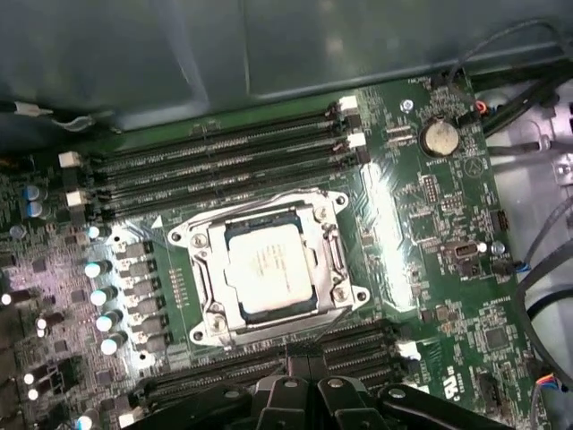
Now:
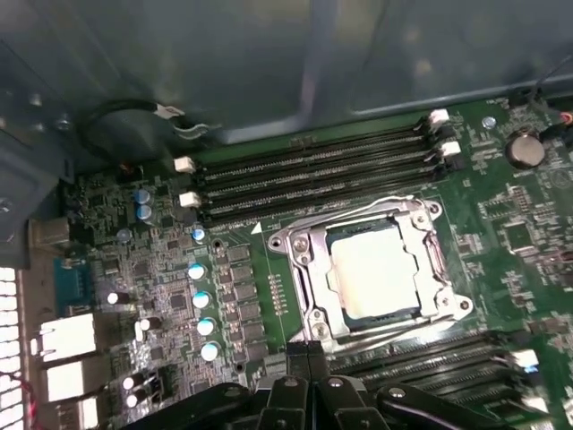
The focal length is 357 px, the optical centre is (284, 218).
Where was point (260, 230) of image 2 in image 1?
[160, 224]
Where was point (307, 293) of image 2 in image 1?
[206, 287]
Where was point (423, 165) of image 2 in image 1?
[333, 153]
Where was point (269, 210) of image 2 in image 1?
[170, 204]
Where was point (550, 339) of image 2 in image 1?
[440, 326]
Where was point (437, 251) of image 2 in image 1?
[338, 244]
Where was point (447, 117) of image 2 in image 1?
[355, 105]
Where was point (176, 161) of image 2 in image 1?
[61, 157]
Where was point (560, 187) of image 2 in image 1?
[471, 176]
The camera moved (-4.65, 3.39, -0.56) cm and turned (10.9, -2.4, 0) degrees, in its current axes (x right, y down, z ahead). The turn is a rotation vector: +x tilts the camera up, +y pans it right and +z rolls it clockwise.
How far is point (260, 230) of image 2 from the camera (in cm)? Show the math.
Same point in image 1: (160, 224)
Lens distortion: small
With the camera's turn undone = (160, 224) rotated by (-10.9, 2.4, 0) degrees = (174, 292)
Shift in x = 174 - 260 = -86 px
Pixels from centre = 174 - 284 = -110 px
Depth = (focal length × move right - pixels from centre × move ahead) / shift = (357 × (-4.65) - (-110) × (-0.56)) / (-86) = (-1660.05 - 61.6) / (-86) = -1721.65 / (-86) = 20.0 cm
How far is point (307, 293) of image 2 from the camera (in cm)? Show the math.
Same point in image 1: (206, 287)
Lens distortion: small
With the camera's turn undone = (206, 287) rotated by (-10.9, 2.4, 0) degrees = (218, 360)
Shift in x = 218 - 307 = -89 px
Pixels from centre = 218 - 284 = -66 px
Depth = (focal length × move right - pixels from centre × move ahead) / shift = (357 × (-4.65) - (-66) × (-0.56)) / (-89) = (-1660.05 - 36.96) / (-89) = -1697.01 / (-89) = 19.1 cm
